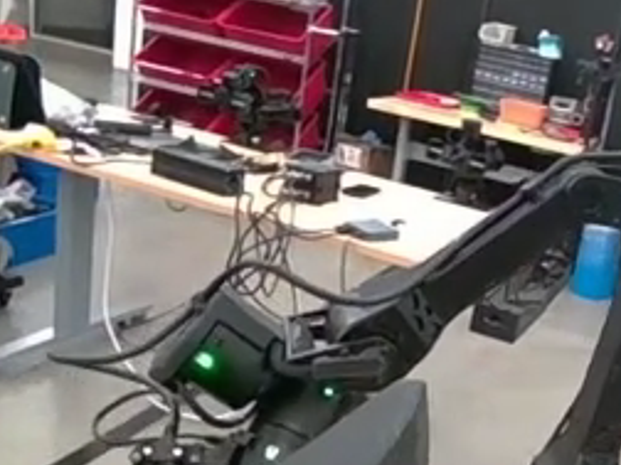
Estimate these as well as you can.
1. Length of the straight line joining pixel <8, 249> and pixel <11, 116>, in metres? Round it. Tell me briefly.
~1.0 meters
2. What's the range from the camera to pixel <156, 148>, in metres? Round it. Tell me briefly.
The depth is 2.5 meters.
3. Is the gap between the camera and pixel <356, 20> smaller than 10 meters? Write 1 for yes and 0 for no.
1
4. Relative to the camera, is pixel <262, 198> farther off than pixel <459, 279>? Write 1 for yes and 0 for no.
1
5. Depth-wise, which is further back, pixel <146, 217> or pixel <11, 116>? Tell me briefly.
Pixel <146, 217> is more distant.
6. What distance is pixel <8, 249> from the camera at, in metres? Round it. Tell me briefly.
3.6 meters or so.
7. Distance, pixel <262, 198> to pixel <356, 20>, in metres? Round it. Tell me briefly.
Around 3.5 meters, point to point.
